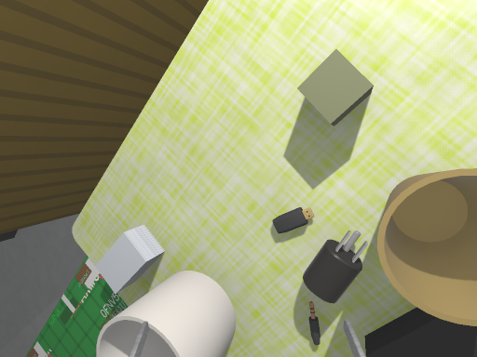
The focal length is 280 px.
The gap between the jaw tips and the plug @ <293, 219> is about 0.105 m.
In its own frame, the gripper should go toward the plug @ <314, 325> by 0.057 m to the right and 0.084 m down.
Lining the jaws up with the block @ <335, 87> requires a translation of 0.057 m to the right and 0.098 m up.
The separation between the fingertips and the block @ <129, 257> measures 0.173 m.
